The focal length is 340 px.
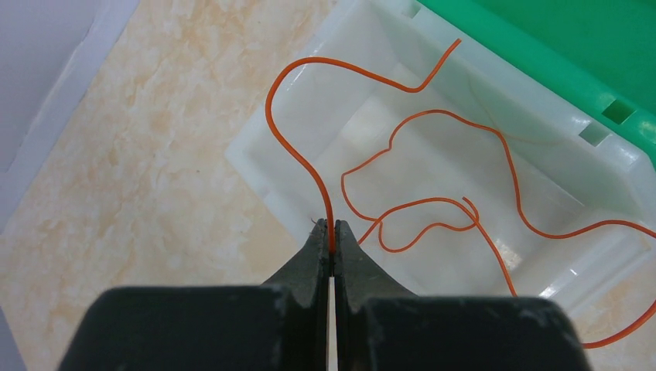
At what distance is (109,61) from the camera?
0.354m

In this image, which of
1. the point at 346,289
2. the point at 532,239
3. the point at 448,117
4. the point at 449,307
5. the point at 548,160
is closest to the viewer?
the point at 449,307

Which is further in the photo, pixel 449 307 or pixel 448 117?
pixel 448 117

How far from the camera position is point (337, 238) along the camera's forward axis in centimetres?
11.7

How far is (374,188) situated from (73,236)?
342mm

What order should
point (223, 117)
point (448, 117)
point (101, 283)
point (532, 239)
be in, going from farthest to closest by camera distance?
point (101, 283) → point (223, 117) → point (448, 117) → point (532, 239)

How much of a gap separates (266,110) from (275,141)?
1.9cm

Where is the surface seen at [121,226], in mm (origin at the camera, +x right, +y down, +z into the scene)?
(-212, 40, 330)

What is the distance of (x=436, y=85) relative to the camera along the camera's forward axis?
20.4 cm

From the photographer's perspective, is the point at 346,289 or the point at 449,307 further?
the point at 346,289

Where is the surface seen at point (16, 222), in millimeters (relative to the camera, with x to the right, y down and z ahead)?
(-389, 45, 406)

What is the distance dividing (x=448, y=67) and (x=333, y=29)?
2.29 inches

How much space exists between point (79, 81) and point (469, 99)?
0.416 metres

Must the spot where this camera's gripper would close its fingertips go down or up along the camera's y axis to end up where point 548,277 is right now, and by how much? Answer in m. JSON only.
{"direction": "down", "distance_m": 0.023}

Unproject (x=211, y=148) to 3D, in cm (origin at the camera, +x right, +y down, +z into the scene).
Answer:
(-10.6, -3.2, 29.0)

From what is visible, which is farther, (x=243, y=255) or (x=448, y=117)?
(x=243, y=255)

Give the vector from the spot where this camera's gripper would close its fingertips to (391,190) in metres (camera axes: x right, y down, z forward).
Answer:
(0.038, -0.016, 0.074)

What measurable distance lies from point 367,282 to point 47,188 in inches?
18.00

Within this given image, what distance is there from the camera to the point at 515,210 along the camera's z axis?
19.4 centimetres

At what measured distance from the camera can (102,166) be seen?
34.8cm

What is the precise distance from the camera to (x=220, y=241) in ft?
0.919

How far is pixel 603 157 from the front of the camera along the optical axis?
0.117 meters

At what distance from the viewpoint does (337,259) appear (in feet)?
0.321

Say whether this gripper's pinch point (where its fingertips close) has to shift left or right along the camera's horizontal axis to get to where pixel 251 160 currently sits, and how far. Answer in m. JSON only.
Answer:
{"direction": "left", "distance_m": 0.044}

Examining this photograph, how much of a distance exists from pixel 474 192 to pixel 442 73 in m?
0.076

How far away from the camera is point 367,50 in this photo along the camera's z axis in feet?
0.619

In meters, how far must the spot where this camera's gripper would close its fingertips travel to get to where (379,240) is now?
0.082
